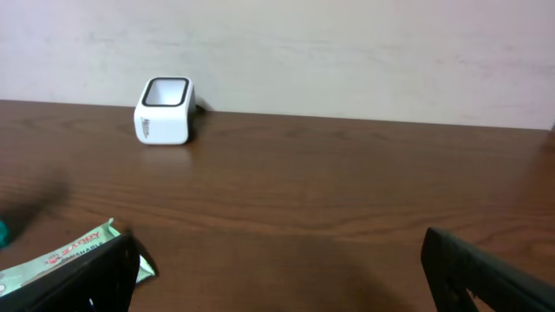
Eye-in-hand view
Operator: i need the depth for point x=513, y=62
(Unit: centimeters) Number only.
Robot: 51.2
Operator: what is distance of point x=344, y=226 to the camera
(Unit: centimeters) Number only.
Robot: 32.8
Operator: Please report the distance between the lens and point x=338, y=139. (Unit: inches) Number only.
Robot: 20.1
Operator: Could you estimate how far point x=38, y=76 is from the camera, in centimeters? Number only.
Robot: 60.5
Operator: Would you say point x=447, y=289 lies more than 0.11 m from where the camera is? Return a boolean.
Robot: false
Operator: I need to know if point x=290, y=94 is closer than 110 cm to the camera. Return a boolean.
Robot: true
